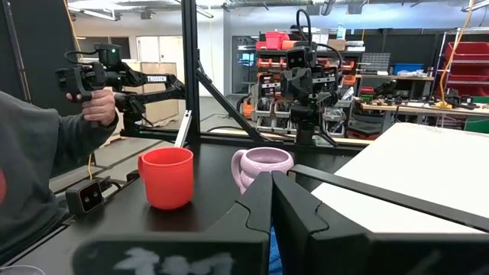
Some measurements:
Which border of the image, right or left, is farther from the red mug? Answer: Right
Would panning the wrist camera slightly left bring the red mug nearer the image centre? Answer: Yes
